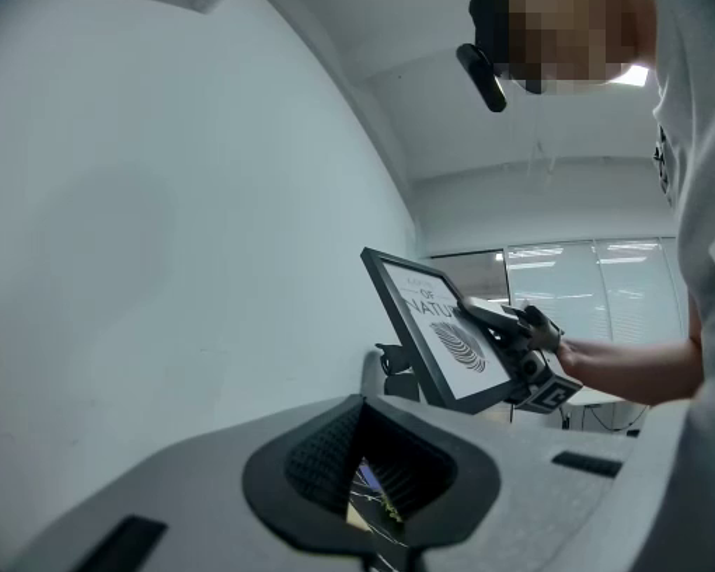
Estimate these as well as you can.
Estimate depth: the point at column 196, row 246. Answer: 41.4 centimetres
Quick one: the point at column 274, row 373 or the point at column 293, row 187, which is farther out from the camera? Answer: the point at column 293, row 187
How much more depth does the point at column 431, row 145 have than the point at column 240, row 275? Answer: 176.6 centimetres
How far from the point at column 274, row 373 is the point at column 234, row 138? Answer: 69.2 centimetres
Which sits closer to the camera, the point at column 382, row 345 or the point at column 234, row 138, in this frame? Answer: the point at column 234, row 138
